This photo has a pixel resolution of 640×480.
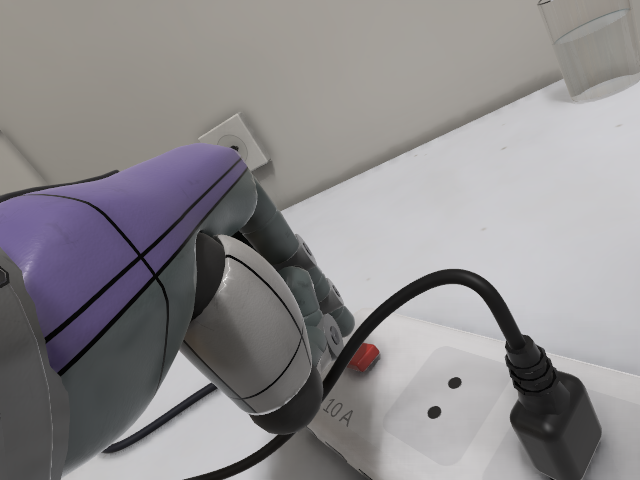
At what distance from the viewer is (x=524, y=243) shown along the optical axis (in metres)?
0.259

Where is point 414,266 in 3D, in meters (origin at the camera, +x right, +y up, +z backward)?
(0.072, -0.020, -0.305)

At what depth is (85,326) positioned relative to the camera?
0.057 meters

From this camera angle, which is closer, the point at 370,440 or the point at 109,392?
the point at 109,392

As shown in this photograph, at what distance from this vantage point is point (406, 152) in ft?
1.823

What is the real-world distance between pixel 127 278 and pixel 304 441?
186mm

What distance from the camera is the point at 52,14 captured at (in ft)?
1.927

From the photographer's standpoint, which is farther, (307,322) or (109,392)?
(307,322)

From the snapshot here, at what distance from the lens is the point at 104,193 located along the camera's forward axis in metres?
0.074

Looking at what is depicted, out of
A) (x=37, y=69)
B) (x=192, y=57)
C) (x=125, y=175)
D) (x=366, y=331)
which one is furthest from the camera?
(x=37, y=69)

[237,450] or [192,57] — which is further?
[192,57]

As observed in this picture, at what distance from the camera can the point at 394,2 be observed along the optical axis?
48.7 cm

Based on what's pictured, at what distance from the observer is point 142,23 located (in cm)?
56.6

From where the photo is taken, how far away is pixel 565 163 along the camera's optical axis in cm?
31.3

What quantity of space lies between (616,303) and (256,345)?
181 mm

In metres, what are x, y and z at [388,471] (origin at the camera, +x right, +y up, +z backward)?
(0.025, -0.086, -0.147)

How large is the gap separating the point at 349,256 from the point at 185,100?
402 mm

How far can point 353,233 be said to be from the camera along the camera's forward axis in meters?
0.419

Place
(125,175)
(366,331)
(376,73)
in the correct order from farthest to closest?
(376,73)
(366,331)
(125,175)

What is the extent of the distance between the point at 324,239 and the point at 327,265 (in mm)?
65

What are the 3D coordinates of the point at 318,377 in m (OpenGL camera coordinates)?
(0.000, -0.040, -0.116)

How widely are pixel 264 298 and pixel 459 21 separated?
51.3 centimetres

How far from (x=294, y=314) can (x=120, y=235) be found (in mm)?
47
